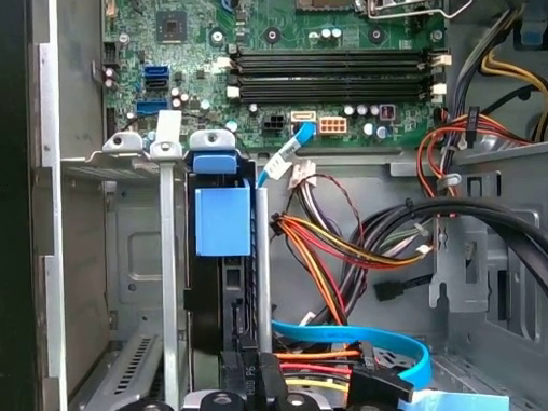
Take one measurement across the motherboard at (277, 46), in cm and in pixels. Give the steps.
Actual span ≈ 24.5 cm
Endpoints: (104, 46), (444, 46)
Span in the image = 444 - 104 = 340 px
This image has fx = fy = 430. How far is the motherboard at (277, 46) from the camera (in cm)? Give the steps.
Distance = focal length · actual span / span in the image = 430 · 24.5 / 340 = 31.0 cm
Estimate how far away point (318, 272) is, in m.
0.250
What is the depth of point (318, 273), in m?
0.250
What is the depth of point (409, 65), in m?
0.299
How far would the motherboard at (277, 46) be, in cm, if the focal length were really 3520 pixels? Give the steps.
Distance = focal length · actual span / span in the image = 3520 · 24.5 / 340 = 253.6 cm
